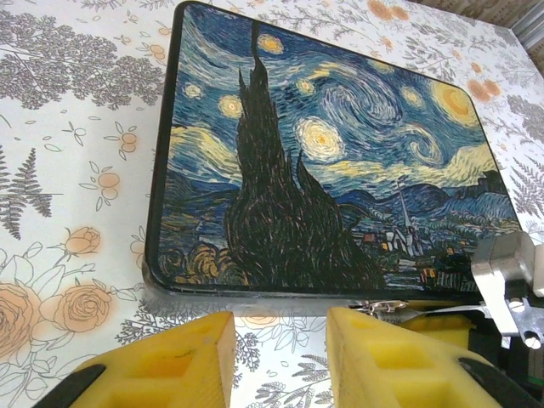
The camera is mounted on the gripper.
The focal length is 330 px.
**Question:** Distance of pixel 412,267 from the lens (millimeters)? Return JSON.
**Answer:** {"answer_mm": 178}

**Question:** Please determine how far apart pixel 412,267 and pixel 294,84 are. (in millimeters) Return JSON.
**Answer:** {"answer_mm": 126}

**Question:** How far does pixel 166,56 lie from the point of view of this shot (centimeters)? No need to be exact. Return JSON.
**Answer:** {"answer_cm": 29}

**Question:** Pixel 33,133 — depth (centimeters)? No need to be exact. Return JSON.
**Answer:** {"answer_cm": 22}

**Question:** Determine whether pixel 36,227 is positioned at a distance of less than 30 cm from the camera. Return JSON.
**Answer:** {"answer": true}

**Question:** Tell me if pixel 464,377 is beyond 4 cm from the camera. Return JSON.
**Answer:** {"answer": true}

